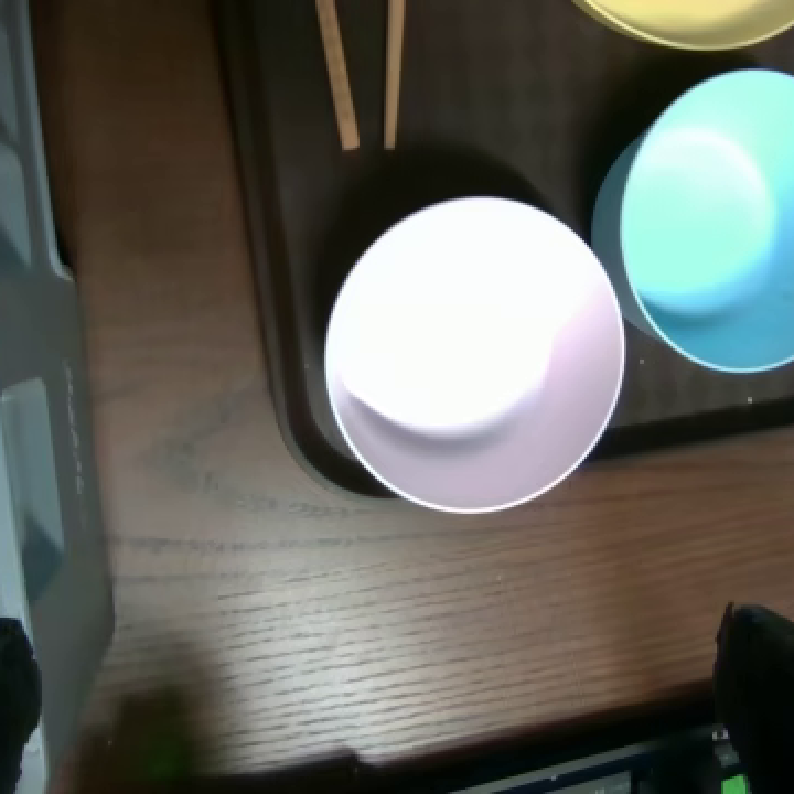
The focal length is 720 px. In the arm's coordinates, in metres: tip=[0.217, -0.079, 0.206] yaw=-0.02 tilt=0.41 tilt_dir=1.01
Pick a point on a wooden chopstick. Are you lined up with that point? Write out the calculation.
Wooden chopstick: pixel (342, 76)
Going straight down, the gripper lands at: (250, 421)
Gap right in the image ≈ 0.037 m
Gap up in the image ≈ 0.142 m
Image right, in the arm's axes = (cos(yaw), sin(yaw)) = (cos(-0.02), sin(-0.02)) = (1.000, -0.020)
Image up, in the arm's axes = (-sin(yaw), cos(yaw)) = (0.020, 1.000)
Move = gap right × image right + gap up × image up = 0.037 × (1.000, -0.020) + 0.142 × (0.020, 1.000) = (0.040, 0.141) m
New position = tip + move = (0.217, -0.079) + (0.040, 0.141) = (0.257, 0.062) m
Length of the move = √(0.040² + 0.141²) = 0.147 m
Lined up (within 0.02 m)? 0.147 ≥ 0.02, so no
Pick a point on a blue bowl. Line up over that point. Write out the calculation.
Blue bowl: pixel (735, 228)
Going straight down, the gripper lands at: (250, 421)
Gap right in the image ≈ 0.224 m
Gap up in the image ≈ 0.090 m
Image right, in the arm's axes = (cos(yaw), sin(yaw)) = (cos(-0.02), sin(-0.02)) = (1.000, -0.020)
Image up, in the arm's axes = (-sin(yaw), cos(yaw)) = (0.020, 1.000)
Move = gap right × image right + gap up × image up = 0.224 × (1.000, -0.020) + 0.090 × (0.020, 1.000) = (0.226, 0.086) m
New position = tip + move = (0.217, -0.079) + (0.226, 0.086) = (0.443, 0.007) m
Length of the move = √(0.226² + 0.086²) = 0.242 m
Lined up before moving (within 0.02 m)? 0.242 ≥ 0.02, so no
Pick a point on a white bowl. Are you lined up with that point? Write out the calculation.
White bowl: pixel (475, 340)
Going straight down, the gripper lands at: (250, 421)
Gap right in the image ≈ 0.096 m
Gap up in the image ≈ 0.035 m
Image right, in the arm's axes = (cos(yaw), sin(yaw)) = (cos(-0.02), sin(-0.02)) = (1.000, -0.020)
Image up, in the arm's axes = (-sin(yaw), cos(yaw)) = (0.020, 1.000)
Move = gap right × image right + gap up × image up = 0.096 × (1.000, -0.020) + 0.035 × (0.020, 1.000) = (0.097, 0.033) m
New position = tip + move = (0.217, -0.079) + (0.097, 0.033) = (0.314, -0.046) m
Length of the move = √(0.097² + 0.033²) = 0.102 m
Lined up (within 0.02 m)? 0.102 ≥ 0.02, so no
